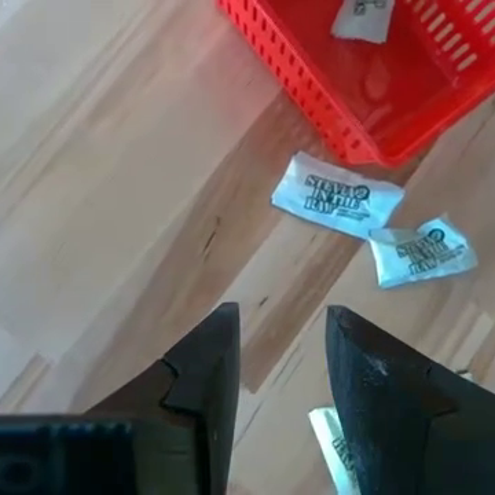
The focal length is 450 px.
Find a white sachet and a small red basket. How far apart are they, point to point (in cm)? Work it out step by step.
White sachet: at (334, 198), depth ≈ 23.5 cm
Small red basket: at (380, 95), depth ≈ 25.2 cm
Offset across the image ≈ 6.8 cm
Depth offset = 25.2 - 23.5 = 1.7 cm
Straight-line distance = sqrt(offset across the image^2 + depth offset^2) = sqrt(6.8^2 + 1.7^2) = 7.0 cm
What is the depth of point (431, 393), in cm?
6.6
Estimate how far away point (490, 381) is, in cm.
24.6
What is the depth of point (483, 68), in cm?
23.8
